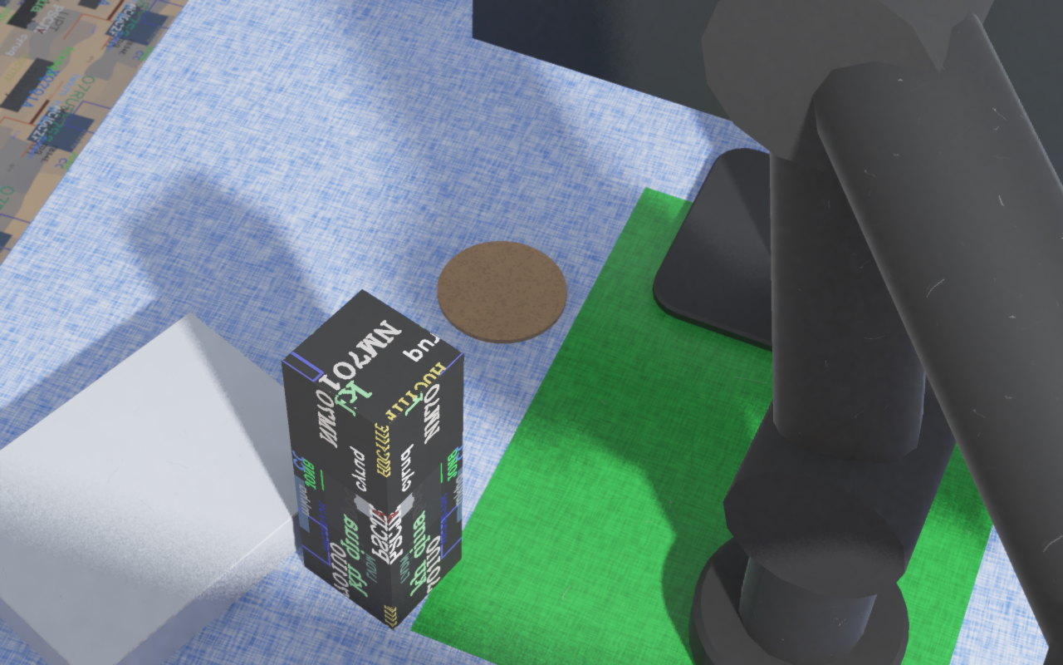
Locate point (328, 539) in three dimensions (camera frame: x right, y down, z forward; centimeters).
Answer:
(-11.7, 12.0, 105.6)

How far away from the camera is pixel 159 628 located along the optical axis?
1035 mm

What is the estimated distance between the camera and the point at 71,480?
3.592 feet

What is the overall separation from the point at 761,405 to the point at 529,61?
35.8 centimetres

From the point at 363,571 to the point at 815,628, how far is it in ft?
0.849

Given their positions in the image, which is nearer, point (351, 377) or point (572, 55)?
point (351, 377)

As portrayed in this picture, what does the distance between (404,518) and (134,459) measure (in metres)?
0.200

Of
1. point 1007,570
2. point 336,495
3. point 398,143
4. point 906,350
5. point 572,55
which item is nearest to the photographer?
point 906,350

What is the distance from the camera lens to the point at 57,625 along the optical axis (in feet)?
3.388

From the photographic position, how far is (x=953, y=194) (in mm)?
656

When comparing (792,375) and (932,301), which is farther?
(792,375)

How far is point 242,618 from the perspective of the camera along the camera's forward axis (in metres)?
1.082

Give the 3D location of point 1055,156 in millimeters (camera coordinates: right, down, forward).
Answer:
(318, -107, 1110)

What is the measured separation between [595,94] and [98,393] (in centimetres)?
45.3

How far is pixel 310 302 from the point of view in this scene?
4.056 ft

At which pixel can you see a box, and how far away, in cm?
(377, 455), 94.6 cm

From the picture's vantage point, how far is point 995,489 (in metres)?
0.641

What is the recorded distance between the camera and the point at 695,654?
1.064 metres
